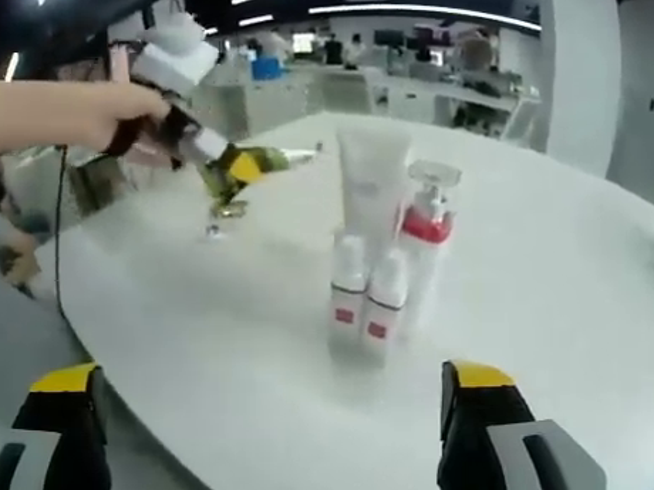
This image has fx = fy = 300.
> Does the camera see the spot at (422, 300) from a shorter distance than the pump bottle at (427, 229)? Write 1 for yes and 0 for no.
0
> Does the camera see the spot at (259, 128) from a shorter distance than the tall white tube at (371, 183)? Write 1 for yes and 0 for no.
0
> Does the camera see the spot at (192, 54) from a shorter distance than the spot at (290, 78)? Write 1 for yes and 0 for no.
1
> How far off is the tall white tube at (371, 183) from the pump bottle at (427, 229)?
5.7cm
> Camera distance of the spot at (366, 172)?
23.4cm
> Depth reading at the spot at (306, 30)?
446.3cm
> Please compute the straight-line distance between the spot at (366, 172) and the spot at (259, 128).
305.6cm
> distance camera the spot at (458, 236)
43.9cm
